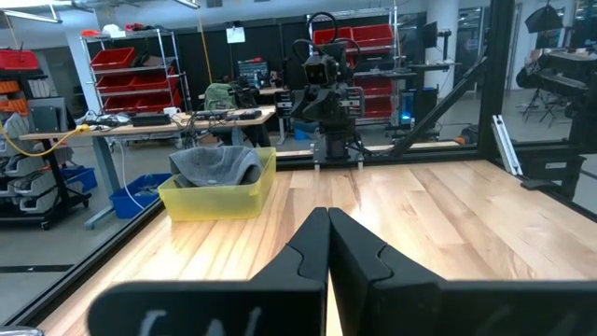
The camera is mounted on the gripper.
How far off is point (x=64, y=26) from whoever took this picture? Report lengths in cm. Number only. 419.7
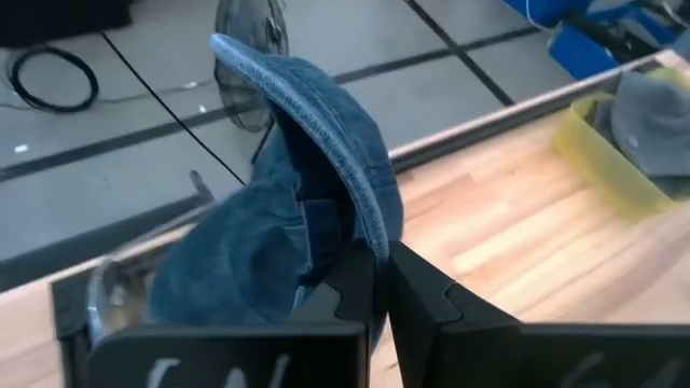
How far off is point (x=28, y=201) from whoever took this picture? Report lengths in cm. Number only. 131.9
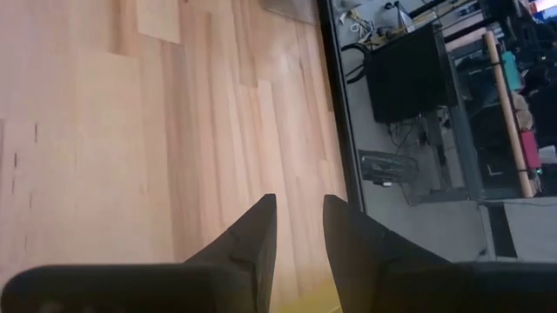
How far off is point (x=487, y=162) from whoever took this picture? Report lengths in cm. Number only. 223.3
